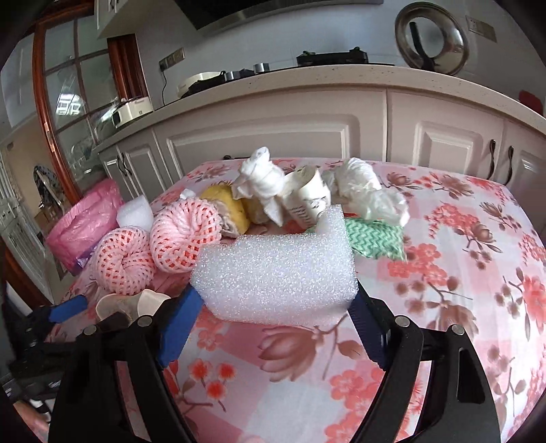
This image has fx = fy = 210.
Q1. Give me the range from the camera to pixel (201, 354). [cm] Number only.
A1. 15.4

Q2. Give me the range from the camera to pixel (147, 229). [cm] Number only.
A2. 32.4

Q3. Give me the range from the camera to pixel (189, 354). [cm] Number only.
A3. 15.4

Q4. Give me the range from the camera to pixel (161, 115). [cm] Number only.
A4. 53.4

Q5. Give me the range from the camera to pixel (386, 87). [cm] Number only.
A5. 29.8

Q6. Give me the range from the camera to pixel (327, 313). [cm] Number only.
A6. 10.3

